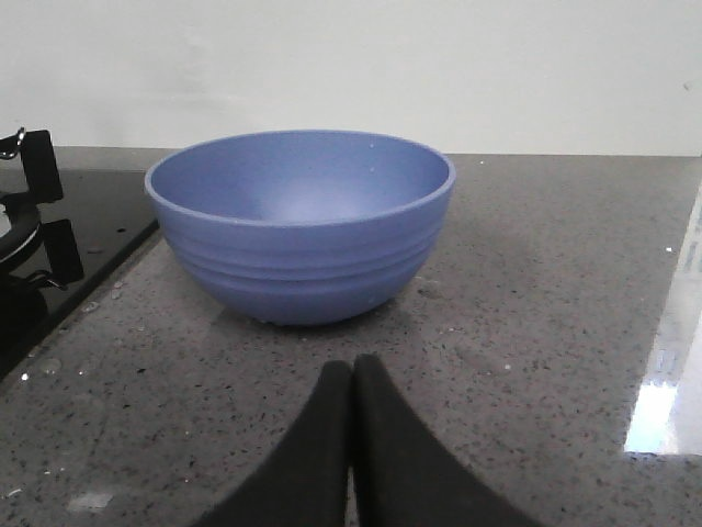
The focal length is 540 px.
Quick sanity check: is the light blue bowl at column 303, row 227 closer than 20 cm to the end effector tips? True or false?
true
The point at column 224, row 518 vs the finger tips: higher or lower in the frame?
lower
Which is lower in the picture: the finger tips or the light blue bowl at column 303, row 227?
the finger tips
